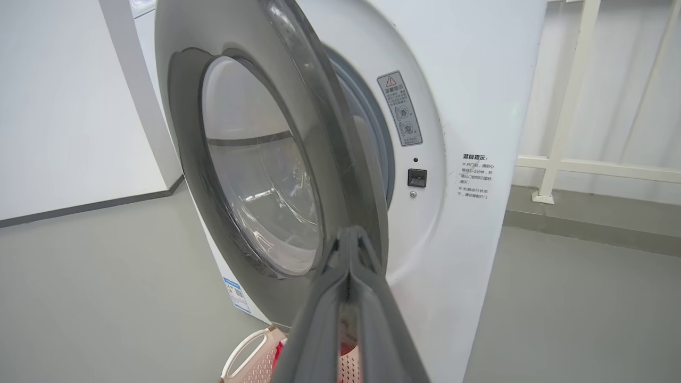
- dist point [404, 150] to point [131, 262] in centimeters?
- 128.0 centimetres
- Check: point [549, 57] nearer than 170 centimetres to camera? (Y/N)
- Y
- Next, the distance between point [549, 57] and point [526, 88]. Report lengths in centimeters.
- 113.3 centimetres
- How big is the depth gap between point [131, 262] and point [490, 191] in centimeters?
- 82.4 centimetres
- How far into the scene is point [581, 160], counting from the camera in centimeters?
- 102.4 centimetres
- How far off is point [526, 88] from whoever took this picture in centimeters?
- 22.9 centimetres
